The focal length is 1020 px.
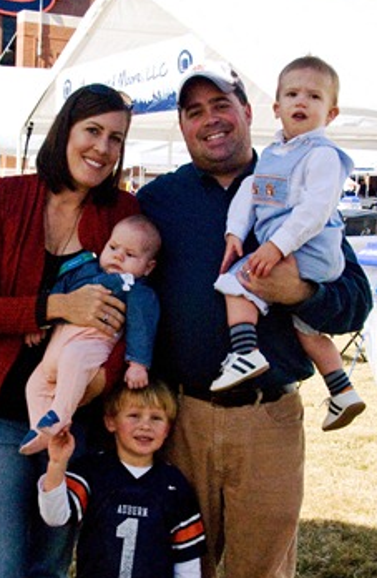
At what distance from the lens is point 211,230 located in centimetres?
295

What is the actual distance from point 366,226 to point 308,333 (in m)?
11.2

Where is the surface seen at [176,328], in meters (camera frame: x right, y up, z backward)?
(-0.03, -0.11, -2.94)

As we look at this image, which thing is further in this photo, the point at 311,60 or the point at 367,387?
the point at 367,387

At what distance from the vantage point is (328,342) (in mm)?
3067

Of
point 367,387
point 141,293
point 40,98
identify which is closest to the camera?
point 141,293

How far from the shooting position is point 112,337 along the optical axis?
2756mm

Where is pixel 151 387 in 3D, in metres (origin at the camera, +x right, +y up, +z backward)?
(-0.10, -0.28, -2.90)

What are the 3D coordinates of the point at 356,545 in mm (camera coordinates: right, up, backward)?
(846, -1294, -5150)

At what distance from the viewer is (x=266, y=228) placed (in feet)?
9.64

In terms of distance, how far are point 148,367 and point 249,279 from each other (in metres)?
0.37

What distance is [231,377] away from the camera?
277cm

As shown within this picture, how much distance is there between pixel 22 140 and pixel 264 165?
10804 millimetres

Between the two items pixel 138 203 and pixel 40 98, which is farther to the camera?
pixel 40 98

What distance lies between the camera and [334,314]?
9.41ft

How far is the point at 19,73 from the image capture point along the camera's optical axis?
2149 cm

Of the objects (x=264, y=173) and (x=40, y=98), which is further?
(x=40, y=98)

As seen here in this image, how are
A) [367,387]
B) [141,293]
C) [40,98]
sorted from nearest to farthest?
1. [141,293]
2. [367,387]
3. [40,98]

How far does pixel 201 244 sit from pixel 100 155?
383 millimetres

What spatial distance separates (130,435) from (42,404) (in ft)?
0.96

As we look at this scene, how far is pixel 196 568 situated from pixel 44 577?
1.52 feet

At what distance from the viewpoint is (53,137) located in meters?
2.89

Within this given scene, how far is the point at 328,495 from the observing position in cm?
596
